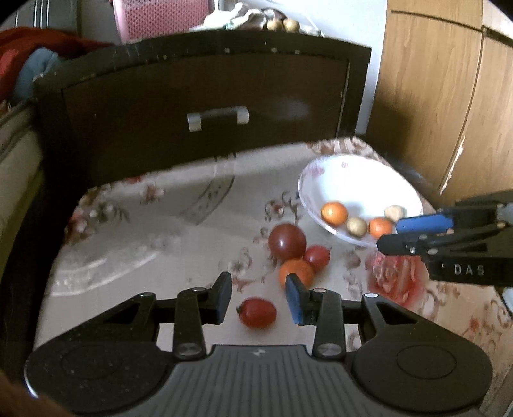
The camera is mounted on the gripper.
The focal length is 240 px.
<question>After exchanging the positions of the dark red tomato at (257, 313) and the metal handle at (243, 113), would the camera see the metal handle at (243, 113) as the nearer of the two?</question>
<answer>Yes.</answer>
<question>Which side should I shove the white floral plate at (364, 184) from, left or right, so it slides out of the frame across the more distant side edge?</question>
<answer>Right.</answer>
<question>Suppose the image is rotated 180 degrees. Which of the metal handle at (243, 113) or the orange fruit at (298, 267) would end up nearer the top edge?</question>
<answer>The orange fruit.</answer>
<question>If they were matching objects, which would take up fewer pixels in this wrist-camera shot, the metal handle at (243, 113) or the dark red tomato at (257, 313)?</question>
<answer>The metal handle.</answer>
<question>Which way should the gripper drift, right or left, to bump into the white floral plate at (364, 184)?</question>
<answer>Right.</answer>
